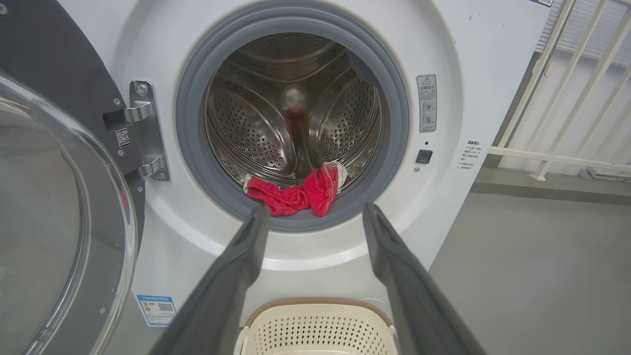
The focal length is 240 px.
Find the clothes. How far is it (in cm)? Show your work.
Location: (296, 193)
Edges: (256, 199), (340, 187)
Size in pixels = sqrt((340 - 256)^2 + (199 - 187)^2) = 85 px
Real size: about 16.0 cm
Distance = focal length * real size / size in pixels = 240 * 16.0 / 85 = 45.2 cm
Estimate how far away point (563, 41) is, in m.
1.00
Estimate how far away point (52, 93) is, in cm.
17.7
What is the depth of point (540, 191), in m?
1.23
